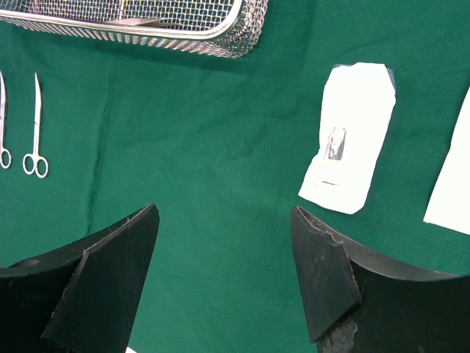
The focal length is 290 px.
Q: Are my finger tips less than 0.3 metres off from the small scissors seen at (37, 158)?
A: no
Q: how much left or right till im lined up with the small white packet seen at (358, 103)
In m, please.
A: right 0.102
Q: Must the jaws be moved left so they line up with the green cloth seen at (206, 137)?
A: yes
Q: Tell me the distance between the camera and the green cloth. In m, please. Digits only.
A: 0.285
Q: Would moving the gripper 0.17 metres in its pointing direction leave it still before the small white packet seen at (358, 103)?
A: no
